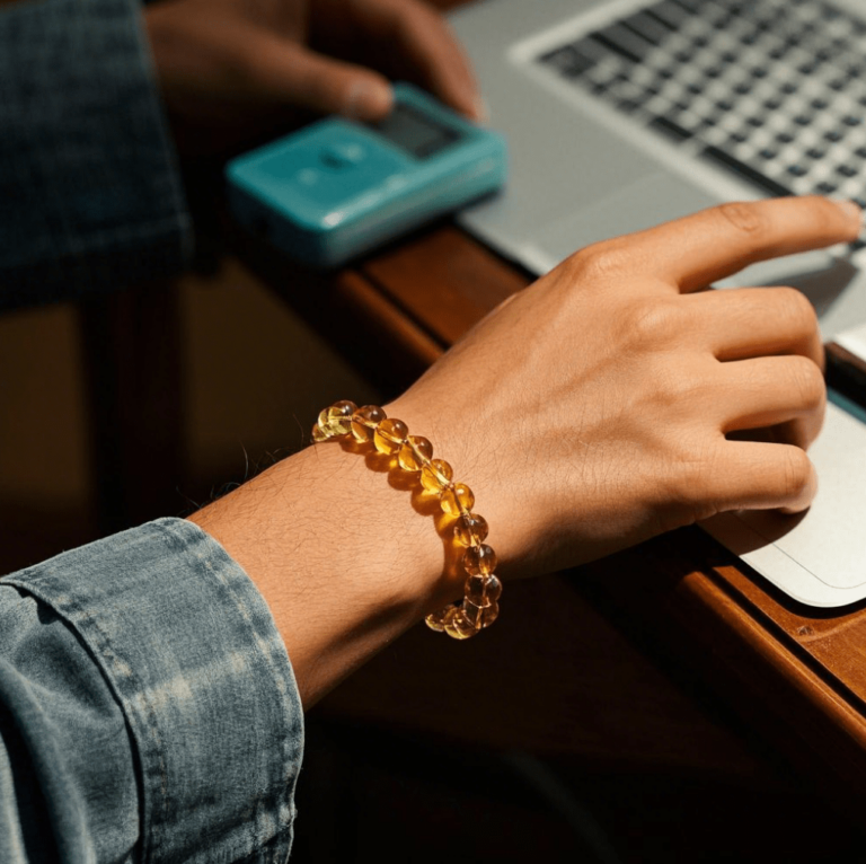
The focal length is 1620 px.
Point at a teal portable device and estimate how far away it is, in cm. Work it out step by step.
Position in the image: (363, 178)
Edge pixels: (232, 210), (503, 142)
Apparent size = √((503 − 232)² + (210 − 142)²) = 279 px
Real size ≈ 9.4 cm
Distance from the camera = focal length × real size ÷ apparent size = 1620 × 9.4 ÷ 279 = 54.6 cm
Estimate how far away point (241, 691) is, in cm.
40.7
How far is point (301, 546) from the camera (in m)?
0.43
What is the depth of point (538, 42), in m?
0.62
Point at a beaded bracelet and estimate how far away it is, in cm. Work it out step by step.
Position in the image: (448, 500)
Edge pixels: (346, 400), (497, 615)
Apparent size = √((497 − 346)² + (615 − 400)²) = 263 px
Real size ≈ 7.2 cm
Distance from the camera = focal length × real size ÷ apparent size = 1620 × 7.2 ÷ 263 = 44.3 cm
